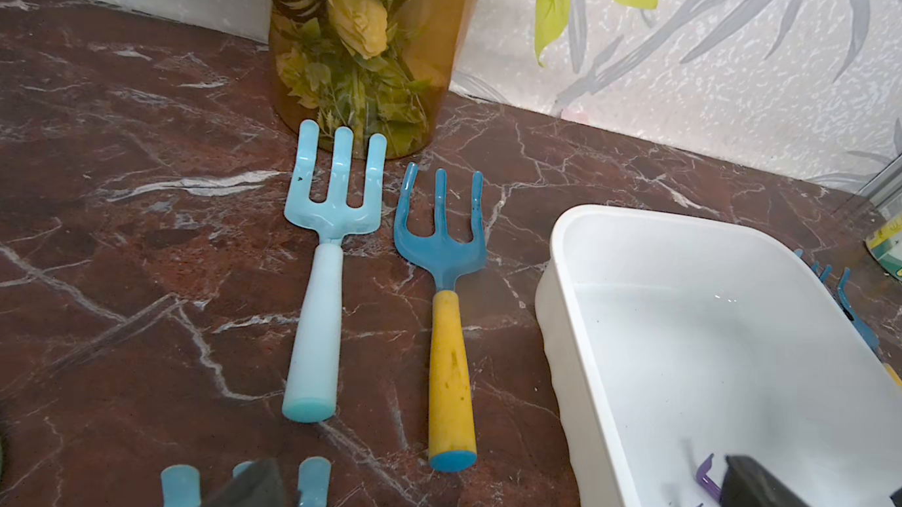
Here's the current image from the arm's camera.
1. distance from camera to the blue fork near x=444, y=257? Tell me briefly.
Roughly 12.7 inches.
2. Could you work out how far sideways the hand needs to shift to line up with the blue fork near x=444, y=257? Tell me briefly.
1.6 inches to the left, roughly.
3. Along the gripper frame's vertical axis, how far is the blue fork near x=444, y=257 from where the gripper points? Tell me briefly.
You'd move 2.9 inches down.
